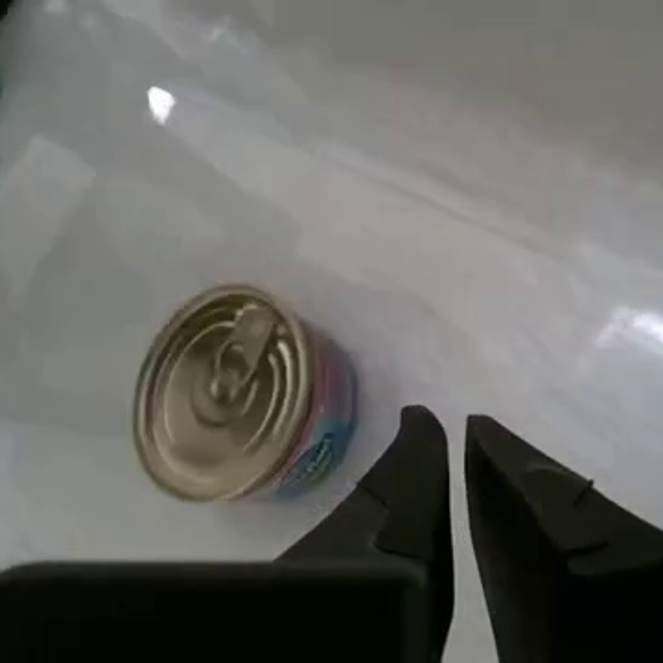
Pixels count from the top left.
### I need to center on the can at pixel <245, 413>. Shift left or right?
Left

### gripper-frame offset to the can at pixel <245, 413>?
Left by 68 mm / down by 48 mm / forward by 100 mm

